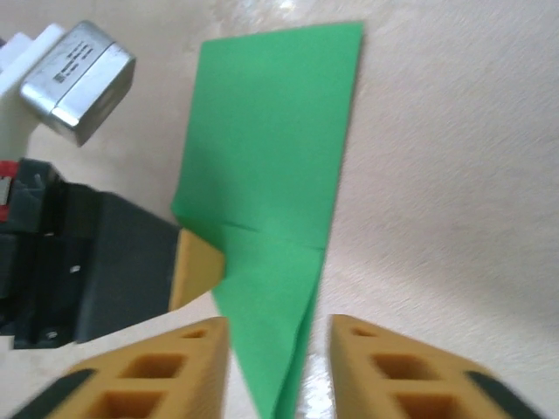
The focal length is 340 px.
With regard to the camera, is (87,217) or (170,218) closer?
(87,217)

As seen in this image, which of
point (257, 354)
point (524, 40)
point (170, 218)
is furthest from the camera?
point (170, 218)

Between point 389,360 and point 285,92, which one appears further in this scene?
point 285,92

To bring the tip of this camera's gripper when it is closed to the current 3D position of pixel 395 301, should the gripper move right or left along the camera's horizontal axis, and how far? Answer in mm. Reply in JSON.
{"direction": "right", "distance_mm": 47}

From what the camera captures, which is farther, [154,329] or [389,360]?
[154,329]

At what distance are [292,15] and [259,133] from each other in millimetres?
61

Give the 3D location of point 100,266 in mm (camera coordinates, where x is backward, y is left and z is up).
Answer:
(-132, 68, -23)

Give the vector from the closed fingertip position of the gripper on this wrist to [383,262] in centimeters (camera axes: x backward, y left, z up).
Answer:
(-4.9, -4.4, 1.1)

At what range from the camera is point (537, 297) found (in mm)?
117

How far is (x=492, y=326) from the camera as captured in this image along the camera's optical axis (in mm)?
123

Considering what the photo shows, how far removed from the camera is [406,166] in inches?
5.53

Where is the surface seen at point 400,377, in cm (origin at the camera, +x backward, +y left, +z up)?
(-7.4, -2.7, -3.7)

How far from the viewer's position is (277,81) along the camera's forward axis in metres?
0.173

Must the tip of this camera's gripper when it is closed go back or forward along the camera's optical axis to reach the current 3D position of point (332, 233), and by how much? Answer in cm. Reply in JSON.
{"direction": "forward", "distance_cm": 6.1}

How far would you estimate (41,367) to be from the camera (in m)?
0.263

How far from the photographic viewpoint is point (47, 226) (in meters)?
0.121

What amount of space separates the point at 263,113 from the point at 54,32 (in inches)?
3.68

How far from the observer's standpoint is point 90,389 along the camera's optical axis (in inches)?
2.29

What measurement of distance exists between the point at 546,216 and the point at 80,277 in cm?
17.2

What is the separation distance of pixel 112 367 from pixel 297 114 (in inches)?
5.23

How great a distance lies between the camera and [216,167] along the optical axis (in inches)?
7.45

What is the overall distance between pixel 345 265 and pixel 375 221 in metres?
0.023

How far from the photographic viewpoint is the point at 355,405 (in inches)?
2.46

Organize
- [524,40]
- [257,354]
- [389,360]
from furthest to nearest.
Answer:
[257,354]
[524,40]
[389,360]

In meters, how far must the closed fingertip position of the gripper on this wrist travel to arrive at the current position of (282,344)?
0.076

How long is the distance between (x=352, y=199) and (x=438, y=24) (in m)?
0.079

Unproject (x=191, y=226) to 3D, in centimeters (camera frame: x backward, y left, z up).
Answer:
(-19.6, 4.9, -1.1)
